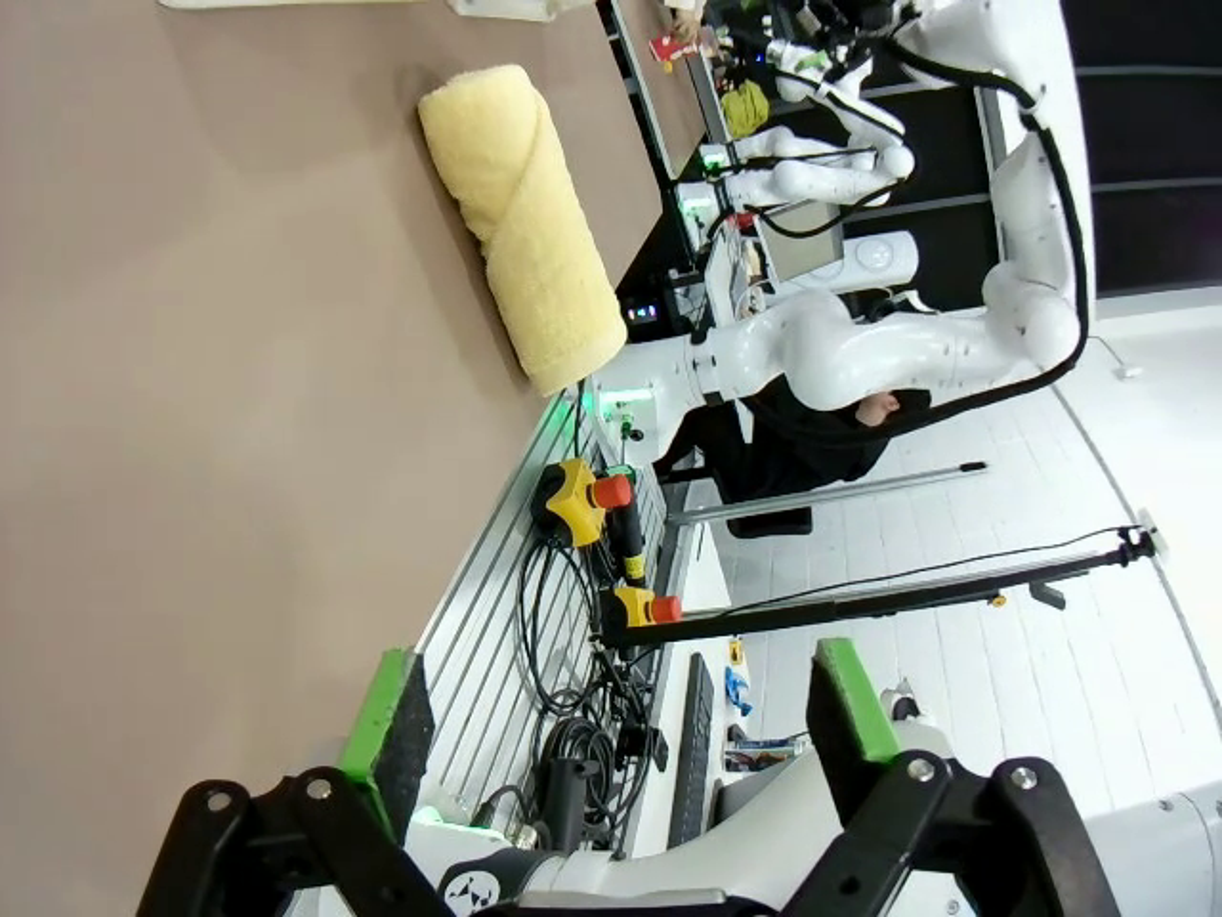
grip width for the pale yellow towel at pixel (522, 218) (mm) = 71
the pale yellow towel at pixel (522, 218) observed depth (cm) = 41
